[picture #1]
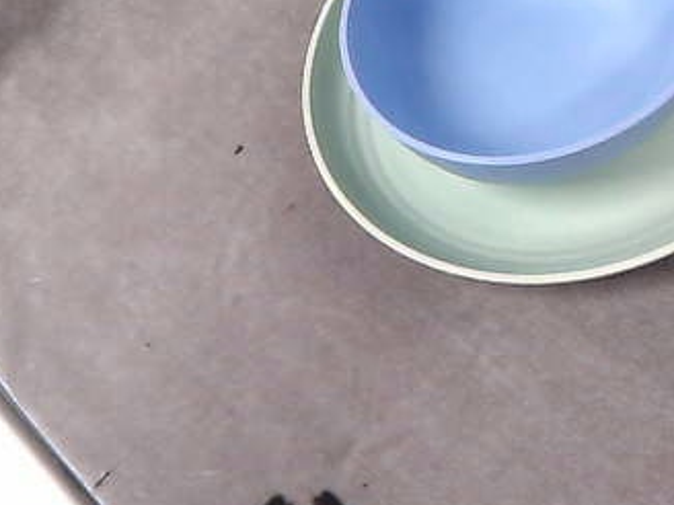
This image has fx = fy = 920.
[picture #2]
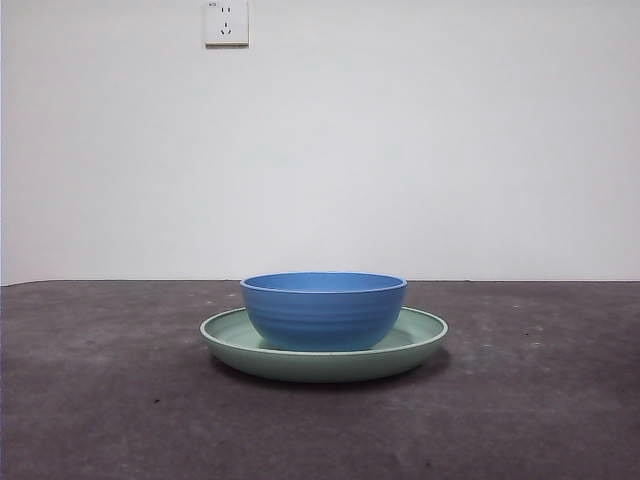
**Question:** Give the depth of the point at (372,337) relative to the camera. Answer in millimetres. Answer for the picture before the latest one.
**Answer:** 368 mm

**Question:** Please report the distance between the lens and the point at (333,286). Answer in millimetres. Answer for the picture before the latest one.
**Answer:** 383 mm

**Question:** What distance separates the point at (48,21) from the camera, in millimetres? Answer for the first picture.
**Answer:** 504 mm

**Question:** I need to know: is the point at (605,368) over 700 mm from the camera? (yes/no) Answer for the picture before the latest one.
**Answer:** No

